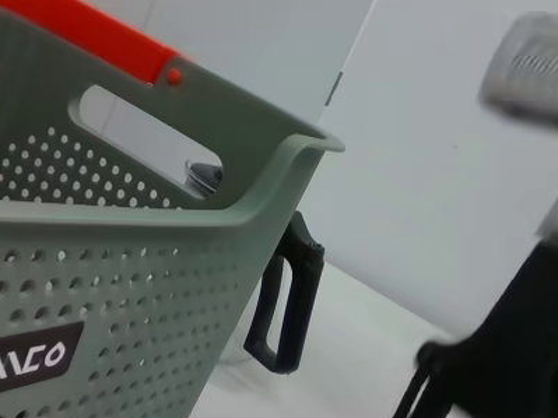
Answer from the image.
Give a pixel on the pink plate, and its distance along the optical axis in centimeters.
Not in this picture.
